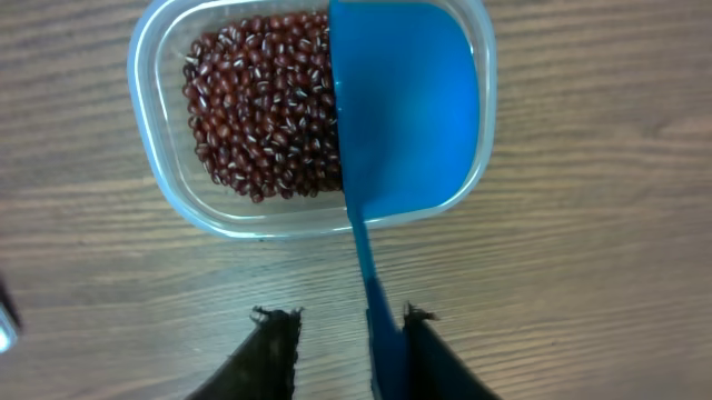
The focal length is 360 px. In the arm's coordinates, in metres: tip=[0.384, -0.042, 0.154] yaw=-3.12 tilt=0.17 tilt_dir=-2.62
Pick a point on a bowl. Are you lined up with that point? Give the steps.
Bowl: pixel (278, 212)
Where the gripper would land: (324, 193)
Offset right in the image ≈ -0.025 m
Offset up in the image ≈ -0.010 m
Image right, in the arm's axes = (cos(yaw), sin(yaw)) = (cos(-3.12), sin(-3.12)) = (-1.000, -0.022)
Image up, in the arm's axes = (-sin(yaw), cos(yaw)) = (0.022, -1.000)
Move = offset right × image right + offset up × image up = -0.025 × (-1.000, -0.022) + (-0.010) × (0.022, -1.000) = (0.025, 0.011) m
New position = tip + move = (0.384, -0.042) + (0.025, 0.011) = (0.409, -0.031) m
Length of the move = √(0.025² + 0.011²) = 0.027 m
Lined up (within 0.02 m)? 0.027 ≥ 0.02, so no
